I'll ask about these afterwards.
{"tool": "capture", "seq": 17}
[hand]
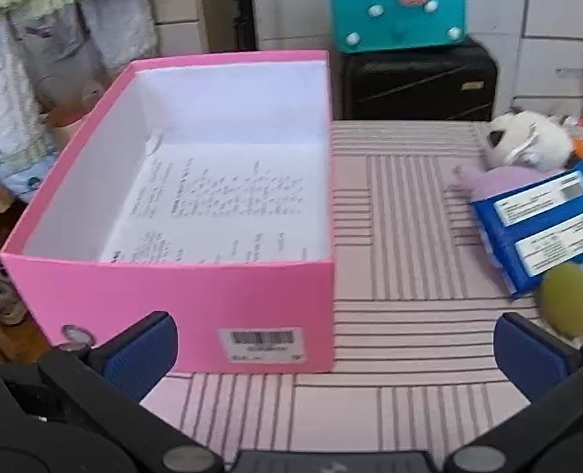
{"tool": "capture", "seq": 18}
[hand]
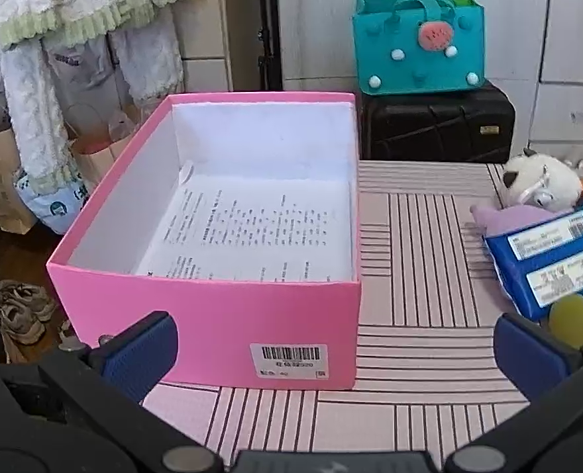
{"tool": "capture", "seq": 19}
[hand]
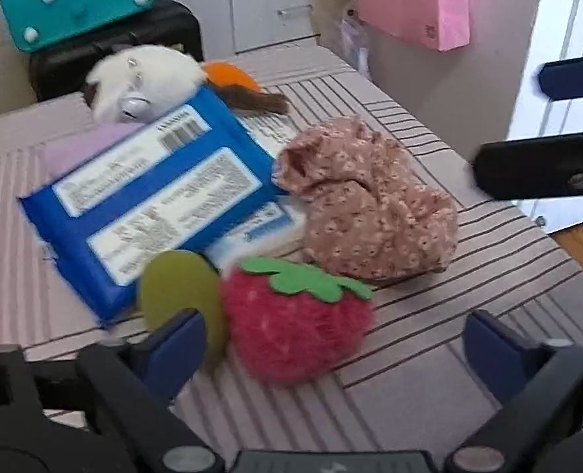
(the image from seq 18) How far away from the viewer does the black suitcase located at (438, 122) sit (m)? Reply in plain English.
Around 1.058 metres.
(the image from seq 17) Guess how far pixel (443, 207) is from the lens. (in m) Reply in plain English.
Looks like 0.446 metres.
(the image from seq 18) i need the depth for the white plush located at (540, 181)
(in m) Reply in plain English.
Its depth is about 0.444 metres.
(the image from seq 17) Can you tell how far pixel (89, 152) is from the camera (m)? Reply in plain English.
Roughly 0.390 metres from the viewpoint.
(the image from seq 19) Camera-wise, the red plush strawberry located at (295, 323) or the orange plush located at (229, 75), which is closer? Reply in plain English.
The red plush strawberry is the nearer one.
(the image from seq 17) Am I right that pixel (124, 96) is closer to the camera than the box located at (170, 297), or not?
No
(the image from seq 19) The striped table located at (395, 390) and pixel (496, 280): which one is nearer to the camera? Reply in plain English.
It looks like the striped table located at (395, 390) is nearer.
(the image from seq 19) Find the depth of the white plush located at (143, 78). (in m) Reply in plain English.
Looks like 0.305 metres.
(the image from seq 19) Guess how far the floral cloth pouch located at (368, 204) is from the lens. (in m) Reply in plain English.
It's 0.244 metres away.
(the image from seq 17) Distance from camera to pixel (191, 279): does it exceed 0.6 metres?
No
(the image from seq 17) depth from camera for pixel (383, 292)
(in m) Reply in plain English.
0.377 metres or so.
